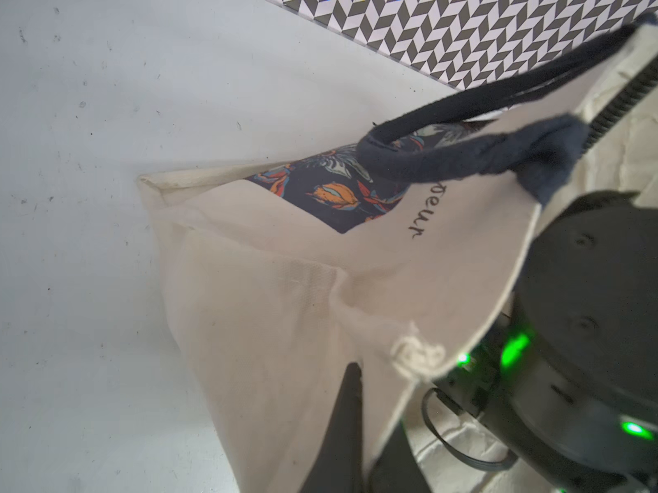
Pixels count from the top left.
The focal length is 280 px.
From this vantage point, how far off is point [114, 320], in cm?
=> 23.2 cm
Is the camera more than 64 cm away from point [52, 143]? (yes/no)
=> no
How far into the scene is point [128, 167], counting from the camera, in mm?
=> 286 mm
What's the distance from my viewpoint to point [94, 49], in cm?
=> 29.8 cm
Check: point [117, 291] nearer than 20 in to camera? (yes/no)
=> yes
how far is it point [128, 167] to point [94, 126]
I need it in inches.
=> 1.9 in
